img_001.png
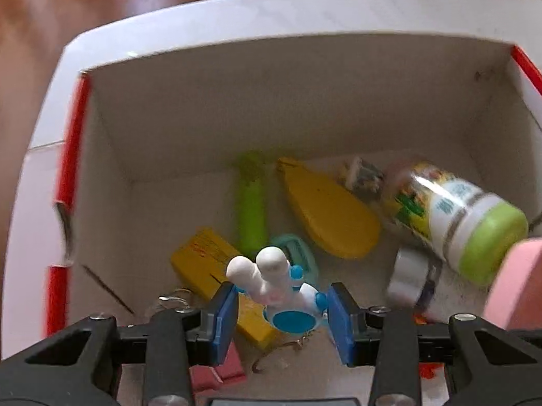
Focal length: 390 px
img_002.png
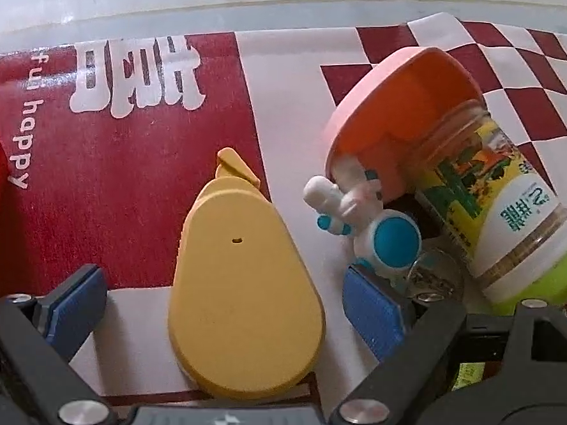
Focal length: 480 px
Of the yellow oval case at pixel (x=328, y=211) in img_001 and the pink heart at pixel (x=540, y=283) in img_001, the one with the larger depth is the yellow oval case.
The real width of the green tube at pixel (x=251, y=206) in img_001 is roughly 20 millimeters.
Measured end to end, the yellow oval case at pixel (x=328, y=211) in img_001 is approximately 78 millimeters.
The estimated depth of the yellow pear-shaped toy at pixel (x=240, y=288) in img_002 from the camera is 145 millimeters.
